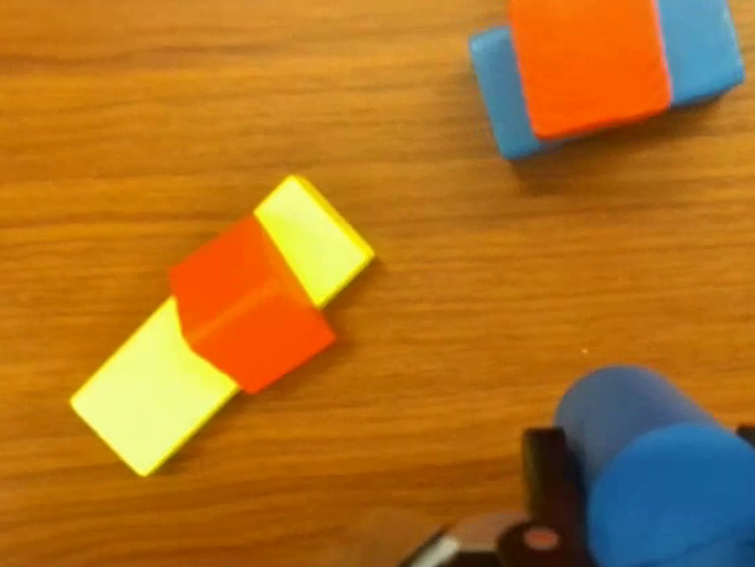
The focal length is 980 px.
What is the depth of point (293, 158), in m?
0.28
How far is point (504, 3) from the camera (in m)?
0.26
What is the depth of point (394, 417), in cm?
28.9
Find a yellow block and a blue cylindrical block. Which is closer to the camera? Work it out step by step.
Yellow block: at (157, 389), depth ≈ 27.6 cm
Blue cylindrical block: at (687, 500), depth ≈ 14.1 cm
Depths: 14.1 < 27.6
Closer: blue cylindrical block
